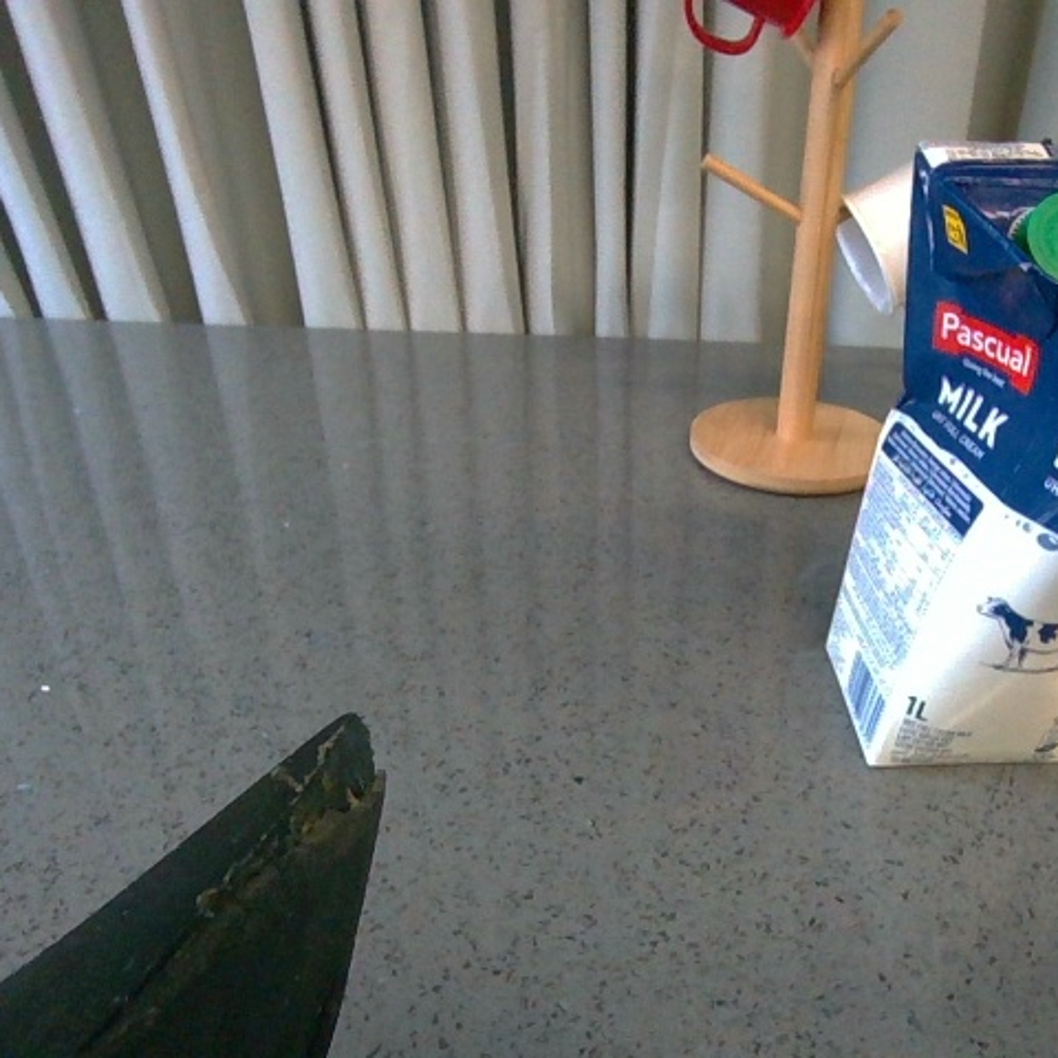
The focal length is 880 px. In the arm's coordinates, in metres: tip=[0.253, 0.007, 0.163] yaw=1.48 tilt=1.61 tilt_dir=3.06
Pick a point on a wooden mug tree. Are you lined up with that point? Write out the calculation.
Wooden mug tree: at (796, 446)
Going straight down, the gripper lands: below the image
Offset right in the image: about 0.083 m
Offset up in the image: about 0.410 m
Image right, in the arm's axes = (cos(yaw), sin(yaw)) = (cos(1.48), sin(1.48)) = (0.091, 0.996)
Image up, in the arm's axes = (-sin(yaw), cos(yaw)) = (-0.996, 0.091)
Move = offset right * image right + offset up * image up = 0.083 * (0.091, 0.996) + 0.410 * (-0.996, 0.091) = (-0.401, 0.120) m
Target = tip + move = (0.253, 0.007) + (-0.401, 0.120) = (-0.148, 0.127) m
Distance to move = sqrt((-0.401)^2 + 0.120^2) = 0.419 m
Lined up (within 0.02 m)? 0.419 >= 0.02, so no
